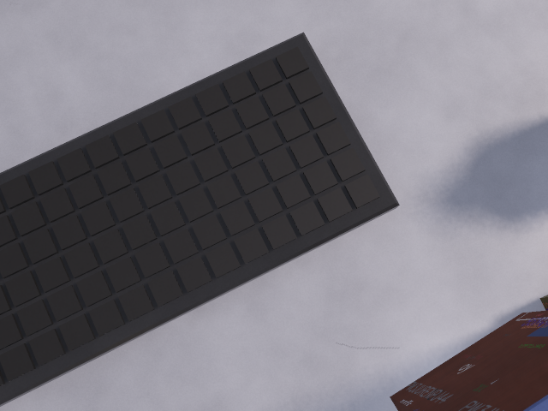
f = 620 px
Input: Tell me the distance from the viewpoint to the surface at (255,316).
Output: About 0.382 metres.
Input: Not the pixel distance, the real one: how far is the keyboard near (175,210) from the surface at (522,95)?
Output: About 0.239 metres.
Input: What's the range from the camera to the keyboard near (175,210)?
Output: About 0.379 metres.
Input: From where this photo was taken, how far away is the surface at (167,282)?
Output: About 0.370 metres.
